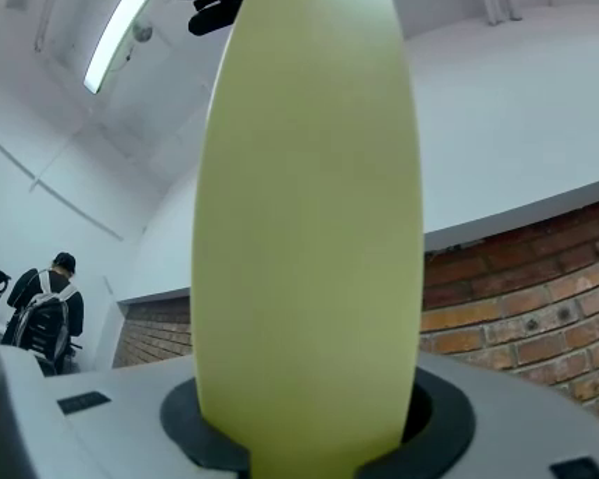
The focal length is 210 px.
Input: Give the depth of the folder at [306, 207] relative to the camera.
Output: 0.05 meters
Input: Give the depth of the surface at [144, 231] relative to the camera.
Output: 2.47 meters
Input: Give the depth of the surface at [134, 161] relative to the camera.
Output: 2.48 meters
